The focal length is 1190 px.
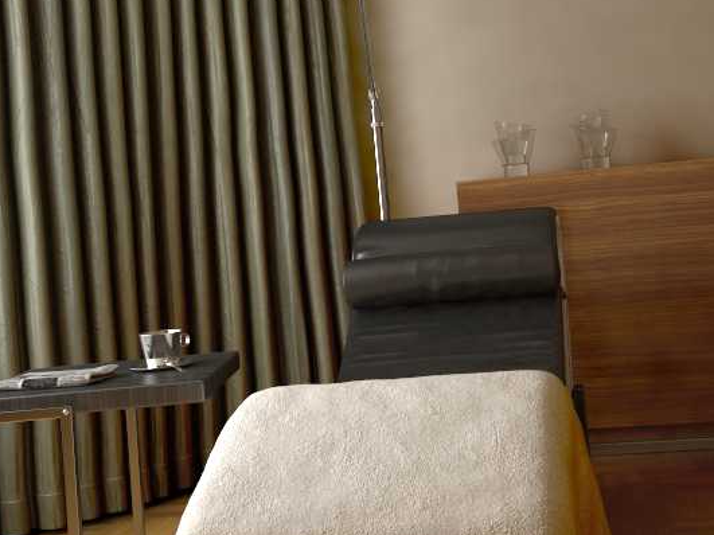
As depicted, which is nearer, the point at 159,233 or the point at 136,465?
the point at 136,465

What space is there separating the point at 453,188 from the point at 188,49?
1.10 m

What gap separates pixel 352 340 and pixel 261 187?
104 cm

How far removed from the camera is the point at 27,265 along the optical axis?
3.49 m

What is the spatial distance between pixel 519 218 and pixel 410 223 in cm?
31

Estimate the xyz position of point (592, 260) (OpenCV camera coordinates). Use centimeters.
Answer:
(75, -2, 379)

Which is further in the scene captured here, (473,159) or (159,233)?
(473,159)

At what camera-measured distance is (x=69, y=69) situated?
142 inches

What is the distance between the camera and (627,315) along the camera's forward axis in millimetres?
3777

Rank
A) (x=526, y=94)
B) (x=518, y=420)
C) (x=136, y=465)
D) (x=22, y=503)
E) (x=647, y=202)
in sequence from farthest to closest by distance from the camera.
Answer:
(x=526, y=94)
(x=647, y=202)
(x=22, y=503)
(x=136, y=465)
(x=518, y=420)

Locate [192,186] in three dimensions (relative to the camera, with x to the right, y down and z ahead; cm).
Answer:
(-53, -26, 386)

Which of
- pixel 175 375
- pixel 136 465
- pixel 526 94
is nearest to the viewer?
pixel 175 375

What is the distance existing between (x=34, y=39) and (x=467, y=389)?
2.03 metres

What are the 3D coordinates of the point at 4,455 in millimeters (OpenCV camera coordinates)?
(-982, 515, 3462)

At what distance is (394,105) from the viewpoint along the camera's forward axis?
4.32 metres

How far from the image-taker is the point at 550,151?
4.22 metres

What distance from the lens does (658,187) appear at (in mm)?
3731

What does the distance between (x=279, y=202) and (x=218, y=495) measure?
6.90ft

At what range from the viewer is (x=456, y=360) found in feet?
9.85

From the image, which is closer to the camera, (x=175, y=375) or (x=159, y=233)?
(x=175, y=375)

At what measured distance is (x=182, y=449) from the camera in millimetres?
3855

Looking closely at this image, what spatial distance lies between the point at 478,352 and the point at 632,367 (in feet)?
3.16

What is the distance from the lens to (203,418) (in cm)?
392
